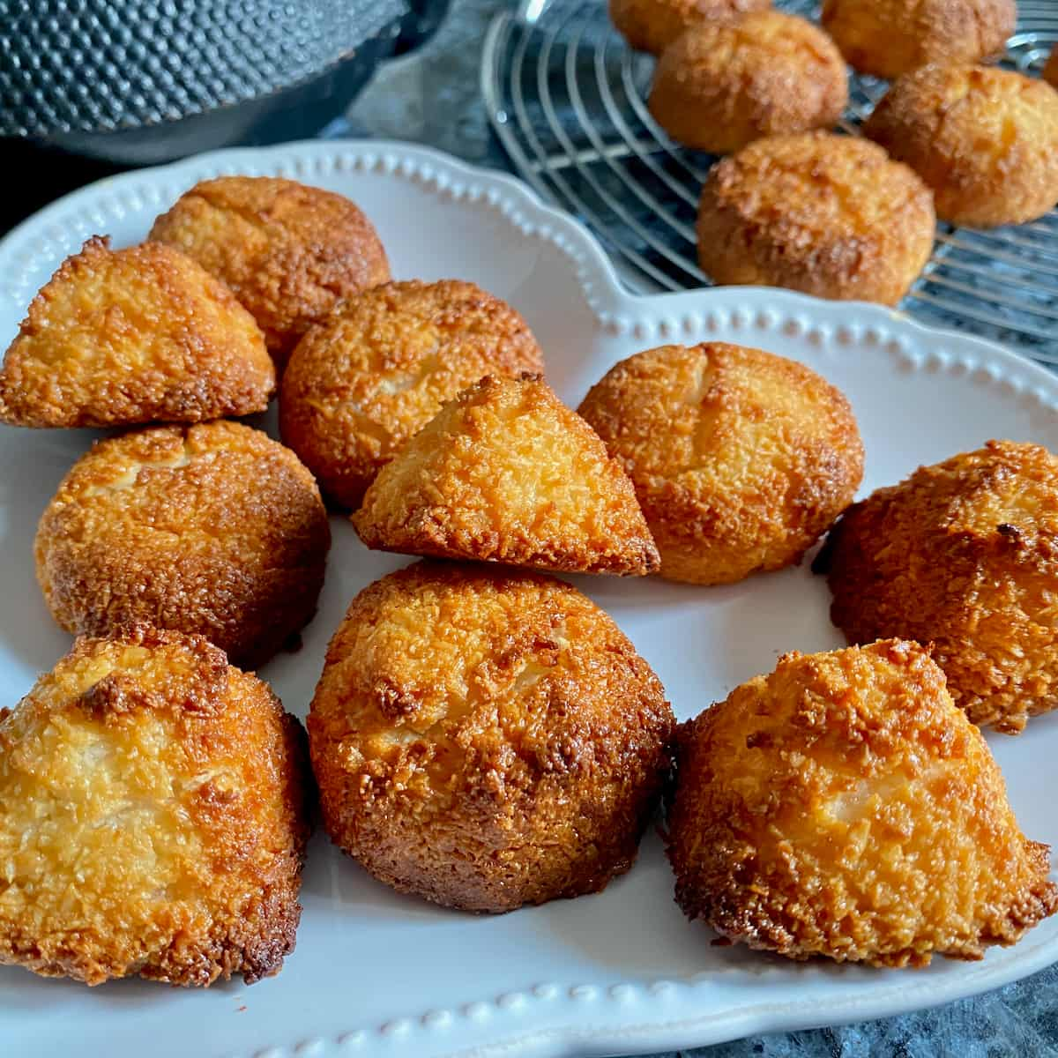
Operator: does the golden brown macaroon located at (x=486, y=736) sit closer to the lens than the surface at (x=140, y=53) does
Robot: Yes.
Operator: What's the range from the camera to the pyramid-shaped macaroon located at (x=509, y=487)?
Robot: 9.8 inches.
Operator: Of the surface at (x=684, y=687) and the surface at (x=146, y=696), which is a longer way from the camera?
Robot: The surface at (x=684, y=687).
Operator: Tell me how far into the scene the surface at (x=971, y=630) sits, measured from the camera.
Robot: 10.1 inches.
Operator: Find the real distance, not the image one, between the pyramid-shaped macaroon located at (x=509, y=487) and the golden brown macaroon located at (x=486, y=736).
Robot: 1.5 inches.
